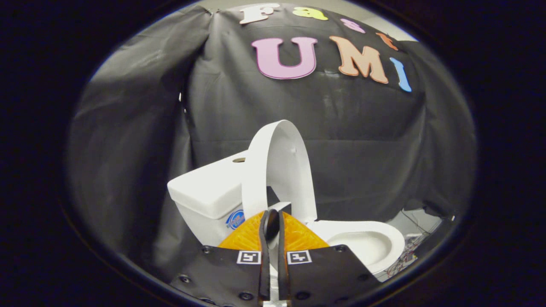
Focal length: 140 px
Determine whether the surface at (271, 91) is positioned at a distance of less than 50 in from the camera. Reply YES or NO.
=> YES
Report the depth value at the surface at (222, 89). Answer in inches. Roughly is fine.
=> 21 in
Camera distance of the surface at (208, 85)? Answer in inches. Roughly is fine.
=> 20 in
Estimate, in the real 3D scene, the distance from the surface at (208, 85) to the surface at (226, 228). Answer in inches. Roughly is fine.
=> 26 in
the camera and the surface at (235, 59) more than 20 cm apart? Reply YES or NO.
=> YES
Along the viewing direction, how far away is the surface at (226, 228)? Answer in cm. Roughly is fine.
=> 16 cm
